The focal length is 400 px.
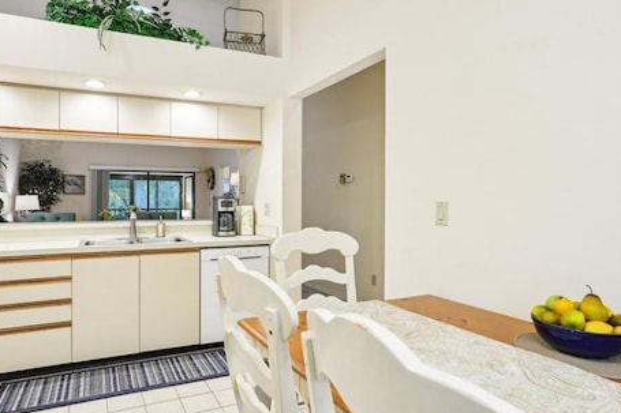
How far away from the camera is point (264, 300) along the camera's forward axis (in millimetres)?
788

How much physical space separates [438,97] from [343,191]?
8.22ft

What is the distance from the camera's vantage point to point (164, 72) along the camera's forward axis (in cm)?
284

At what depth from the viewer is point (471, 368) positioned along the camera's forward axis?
1020mm

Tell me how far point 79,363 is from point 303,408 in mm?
1633

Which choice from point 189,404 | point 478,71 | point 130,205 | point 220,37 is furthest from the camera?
point 220,37

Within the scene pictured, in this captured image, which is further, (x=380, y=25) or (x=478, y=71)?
(x=380, y=25)

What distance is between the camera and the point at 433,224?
6.78ft

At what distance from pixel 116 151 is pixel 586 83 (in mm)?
3149

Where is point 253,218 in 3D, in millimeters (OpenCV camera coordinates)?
(-534, 113, 3594)

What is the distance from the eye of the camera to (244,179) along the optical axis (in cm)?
381

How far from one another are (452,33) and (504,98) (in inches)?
18.1

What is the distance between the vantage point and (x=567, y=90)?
1.55 meters

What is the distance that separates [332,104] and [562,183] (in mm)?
3319

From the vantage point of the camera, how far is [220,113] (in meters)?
3.44

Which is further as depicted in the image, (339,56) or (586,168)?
(339,56)

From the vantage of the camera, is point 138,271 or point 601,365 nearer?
point 601,365

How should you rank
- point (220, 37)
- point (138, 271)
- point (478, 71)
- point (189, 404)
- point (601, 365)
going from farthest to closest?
point (220, 37), point (138, 271), point (189, 404), point (478, 71), point (601, 365)

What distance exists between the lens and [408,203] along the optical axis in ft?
7.26

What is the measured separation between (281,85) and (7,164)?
2.25 m

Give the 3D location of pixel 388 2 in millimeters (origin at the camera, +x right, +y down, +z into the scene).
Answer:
(431, -1171, 2379)

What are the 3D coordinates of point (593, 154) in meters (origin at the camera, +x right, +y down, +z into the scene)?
(0.94, -0.17, 1.48)

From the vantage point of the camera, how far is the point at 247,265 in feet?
10.4
